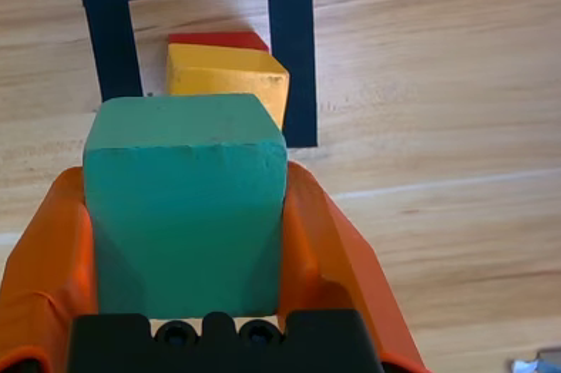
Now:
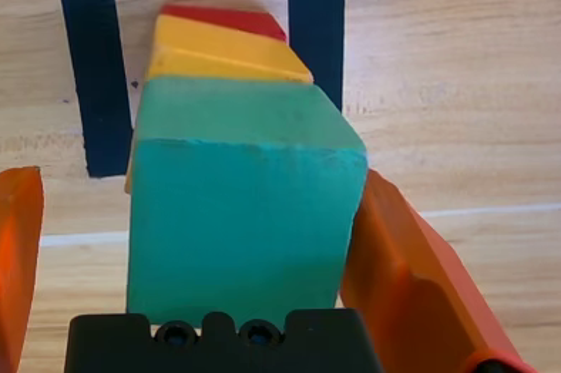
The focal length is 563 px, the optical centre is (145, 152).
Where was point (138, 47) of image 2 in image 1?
[153, 64]
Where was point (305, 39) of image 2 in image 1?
[284, 52]
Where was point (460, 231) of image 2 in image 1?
[416, 203]
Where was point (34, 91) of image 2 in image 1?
[68, 103]
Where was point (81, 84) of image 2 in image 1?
[106, 96]
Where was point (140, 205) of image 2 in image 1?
moved
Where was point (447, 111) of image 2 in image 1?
[399, 105]
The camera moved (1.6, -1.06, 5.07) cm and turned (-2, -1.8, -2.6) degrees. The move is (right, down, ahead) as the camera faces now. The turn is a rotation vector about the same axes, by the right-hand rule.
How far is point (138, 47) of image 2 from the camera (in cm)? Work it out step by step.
In image 1: (153, 64)
Lens distortion: small
Corrected for the turn = (153, 64) rotated by (2, 1.8, 2.6) degrees = (175, 45)
Shift in x = 175 − 138 = 37 px
Pixels from centre = 175 − 145 = 30 px
Depth = (focal length × move right − pixels from centre × move ahead) / shift = (563 × 1.6 − 30 × 5.07) / 37 = (900.8 − 152.1) / 37 = 748.7 / 37 = 20.2 cm
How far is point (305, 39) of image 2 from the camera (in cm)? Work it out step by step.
In image 1: (284, 52)
Lens distortion: small
Corrected for the turn = (284, 52) rotated by (2, 1.8, 2.6) degrees = (309, 38)
Shift in x = 309 − 305 = 4 px, too small to triangulate
Estimated depth ≈ 20.5 cm
